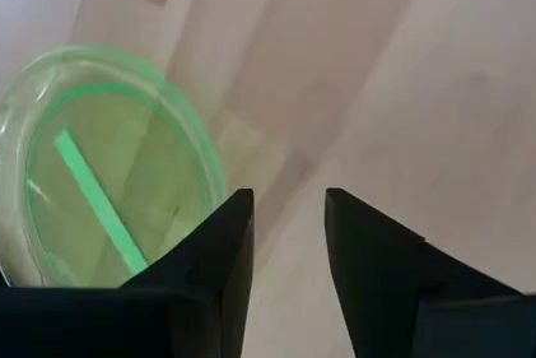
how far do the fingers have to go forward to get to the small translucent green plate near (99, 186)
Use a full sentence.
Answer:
The forward offset of the small translucent green plate near (99, 186) from the gripper's fingertips along the gripper's axis is 93 mm.
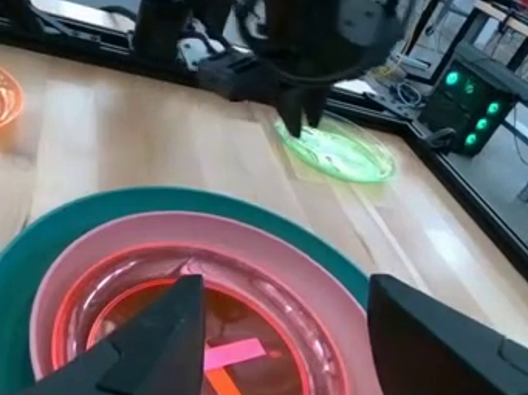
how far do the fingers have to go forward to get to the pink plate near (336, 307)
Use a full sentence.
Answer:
The forward offset of the pink plate near (336, 307) from the gripper's fingertips along the gripper's axis is 179 mm.
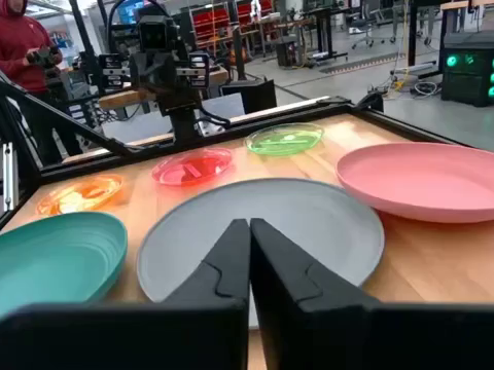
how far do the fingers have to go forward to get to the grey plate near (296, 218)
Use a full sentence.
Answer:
The forward offset of the grey plate near (296, 218) from the gripper's fingertips along the gripper's axis is 271 mm.
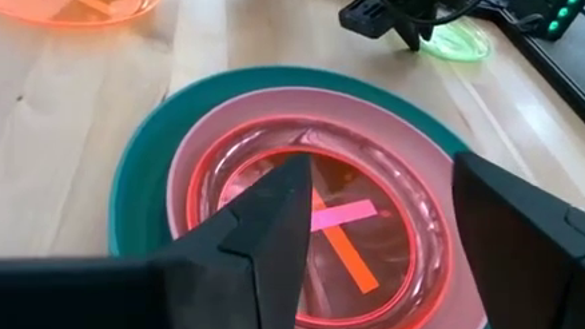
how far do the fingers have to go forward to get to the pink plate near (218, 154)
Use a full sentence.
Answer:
The forward offset of the pink plate near (218, 154) from the gripper's fingertips along the gripper's axis is 134 mm.
